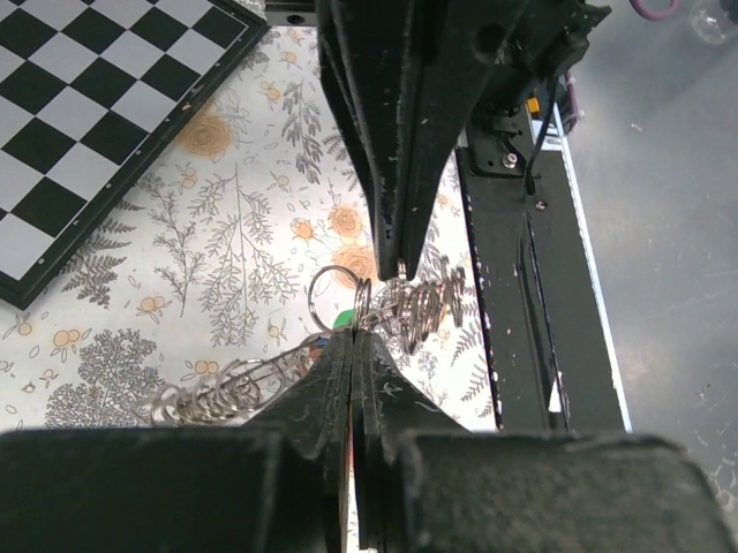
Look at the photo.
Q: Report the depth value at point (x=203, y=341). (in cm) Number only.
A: 36.5
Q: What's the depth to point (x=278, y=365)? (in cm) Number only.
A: 37.0
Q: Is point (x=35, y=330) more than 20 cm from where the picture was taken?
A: yes
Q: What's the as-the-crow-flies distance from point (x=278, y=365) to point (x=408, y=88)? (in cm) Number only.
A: 28.3
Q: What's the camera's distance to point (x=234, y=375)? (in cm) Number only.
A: 36.3
